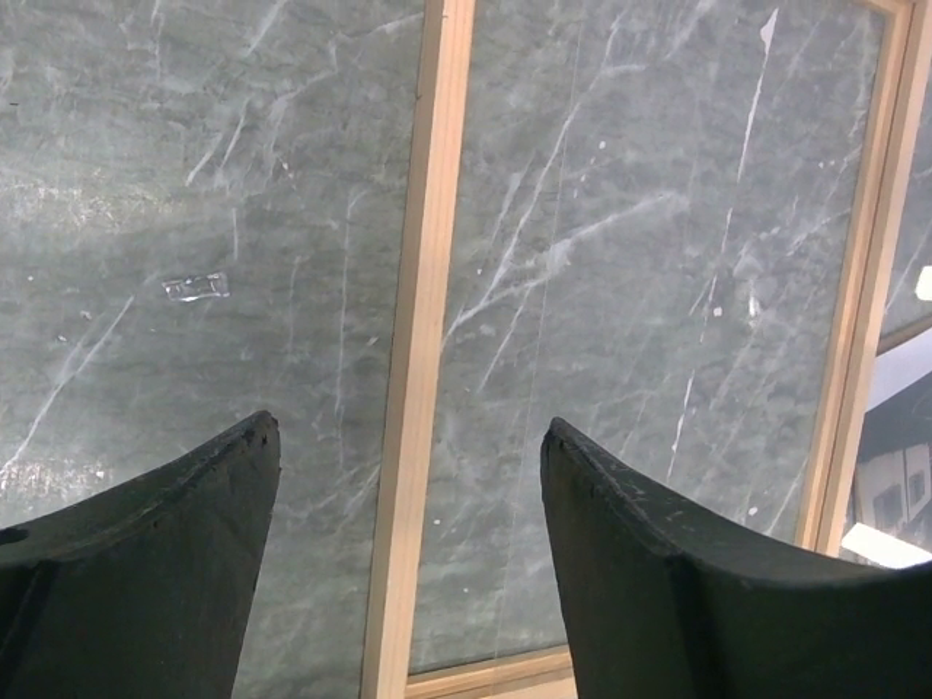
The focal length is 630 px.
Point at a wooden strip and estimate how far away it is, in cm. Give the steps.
Pixel: (421, 207)
Edges: (391, 346), (439, 351)
Size in pixels = sqrt((439 - 391)^2 + (351 - 346)^2) = 48 px
Real size ≈ 2.2 cm
Depth = focal length * real size / size in pixels = 630 * 2.2 / 48 = 28.9 cm
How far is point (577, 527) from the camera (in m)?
0.111
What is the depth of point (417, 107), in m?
0.277
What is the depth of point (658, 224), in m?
0.346
